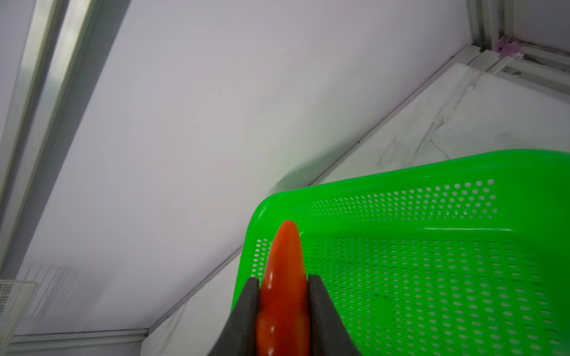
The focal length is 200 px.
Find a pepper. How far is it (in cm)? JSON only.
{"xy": [283, 336], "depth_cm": 6.6}
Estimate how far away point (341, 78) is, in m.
0.304
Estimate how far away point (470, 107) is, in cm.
26.9
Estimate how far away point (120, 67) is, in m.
0.224
